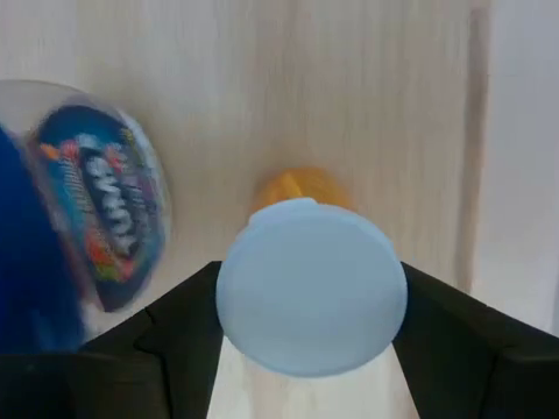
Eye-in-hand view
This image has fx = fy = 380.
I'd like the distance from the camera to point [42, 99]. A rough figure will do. About 10 centimetres.
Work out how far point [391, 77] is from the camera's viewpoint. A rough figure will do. 14 centimetres or so.
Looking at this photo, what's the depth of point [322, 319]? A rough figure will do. Depth: 9 centimetres.
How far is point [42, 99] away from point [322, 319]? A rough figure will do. 9 centimetres or so.
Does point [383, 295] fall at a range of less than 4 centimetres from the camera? no
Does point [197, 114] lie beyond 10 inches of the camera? no
